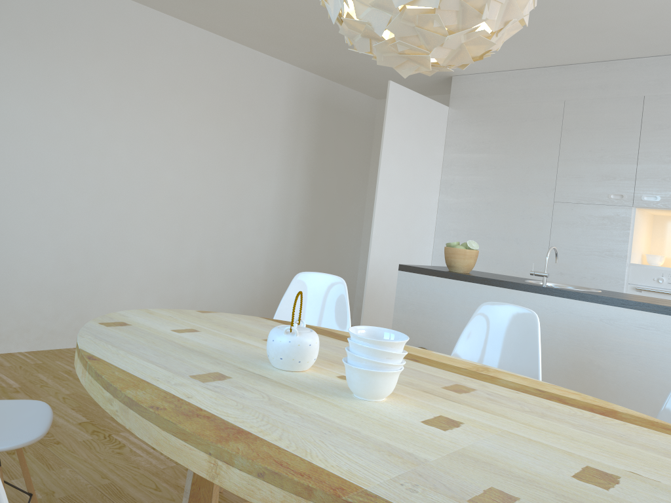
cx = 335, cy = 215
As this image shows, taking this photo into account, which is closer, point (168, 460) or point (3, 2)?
point (168, 460)

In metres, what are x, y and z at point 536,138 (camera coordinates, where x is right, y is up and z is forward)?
(1.72, 0.65, 4.95)

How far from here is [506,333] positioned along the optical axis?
2361 mm

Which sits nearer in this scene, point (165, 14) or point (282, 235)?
point (165, 14)

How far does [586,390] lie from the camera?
9.21 feet

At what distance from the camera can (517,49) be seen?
4607 mm

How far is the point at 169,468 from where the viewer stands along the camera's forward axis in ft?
8.30

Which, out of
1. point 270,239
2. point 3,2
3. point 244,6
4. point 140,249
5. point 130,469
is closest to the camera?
point 130,469

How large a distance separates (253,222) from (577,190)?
2.91 metres

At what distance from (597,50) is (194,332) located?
3.88 metres

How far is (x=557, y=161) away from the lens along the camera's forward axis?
15.8 ft

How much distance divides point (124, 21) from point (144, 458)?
10.8 ft

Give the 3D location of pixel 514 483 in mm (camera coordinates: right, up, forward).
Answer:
(308, -463, 1002)

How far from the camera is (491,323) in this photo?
2409 mm

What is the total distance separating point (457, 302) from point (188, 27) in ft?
10.7

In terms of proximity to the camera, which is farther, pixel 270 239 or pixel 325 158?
pixel 325 158

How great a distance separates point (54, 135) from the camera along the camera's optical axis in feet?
13.6

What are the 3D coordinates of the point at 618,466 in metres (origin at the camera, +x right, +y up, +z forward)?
(0.56, -0.50, 1.14)

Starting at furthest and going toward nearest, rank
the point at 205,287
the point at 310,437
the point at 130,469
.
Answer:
the point at 205,287 → the point at 130,469 → the point at 310,437

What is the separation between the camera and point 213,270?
529 centimetres

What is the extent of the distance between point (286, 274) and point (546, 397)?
4509 millimetres

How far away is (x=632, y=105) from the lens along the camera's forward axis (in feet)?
14.7

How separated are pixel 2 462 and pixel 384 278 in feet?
10.4
